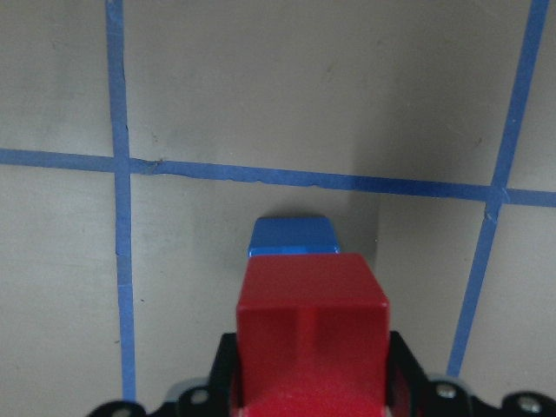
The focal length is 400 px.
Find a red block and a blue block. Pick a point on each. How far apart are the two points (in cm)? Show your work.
Red block: pixel (313, 329), depth ≈ 13.1 cm
Blue block: pixel (294, 237), depth ≈ 22.6 cm
Offset in the image plane ≈ 2.3 cm
Depth offset = 22.6 - 13.1 = 9.5 cm
Total distance = √(offset in the image plane² + depth offset²) = √(2.3² + 9.5²) = 9.8 cm
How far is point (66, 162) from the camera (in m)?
0.25
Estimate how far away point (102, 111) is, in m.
0.24
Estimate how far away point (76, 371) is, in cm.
29.9
